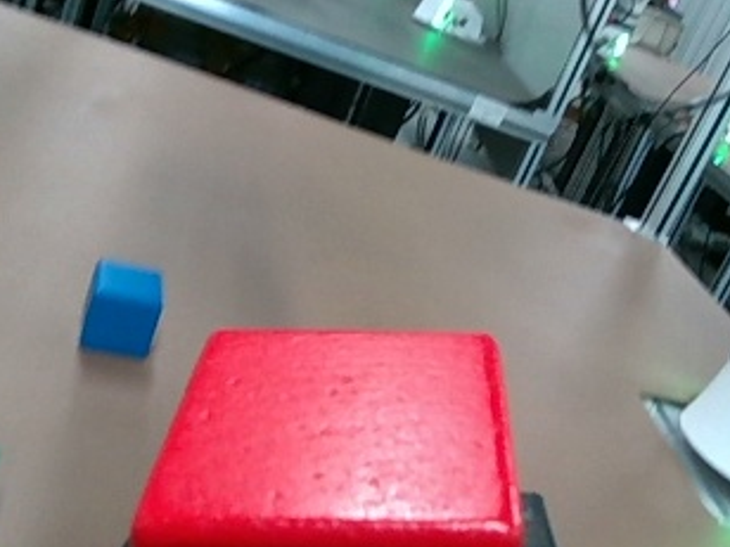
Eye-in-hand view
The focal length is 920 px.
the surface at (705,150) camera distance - 160.5 cm
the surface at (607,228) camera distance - 150.8 cm
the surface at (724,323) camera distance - 130.5 cm
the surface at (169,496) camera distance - 12.1 cm
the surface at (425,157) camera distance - 146.8 cm
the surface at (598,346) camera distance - 105.3 cm
